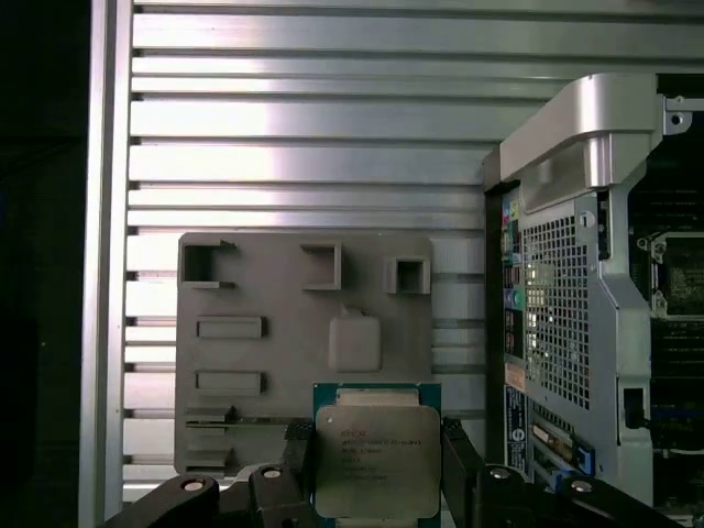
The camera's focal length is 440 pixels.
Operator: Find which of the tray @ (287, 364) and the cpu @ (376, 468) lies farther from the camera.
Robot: the tray
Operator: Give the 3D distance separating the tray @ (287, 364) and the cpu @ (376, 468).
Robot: 23.4 cm
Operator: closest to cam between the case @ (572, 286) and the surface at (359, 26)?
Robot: the case @ (572, 286)
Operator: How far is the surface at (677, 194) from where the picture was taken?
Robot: 36.6 cm
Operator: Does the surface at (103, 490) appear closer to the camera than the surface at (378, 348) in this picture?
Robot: nope
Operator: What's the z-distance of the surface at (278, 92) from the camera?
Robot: 38.7 cm
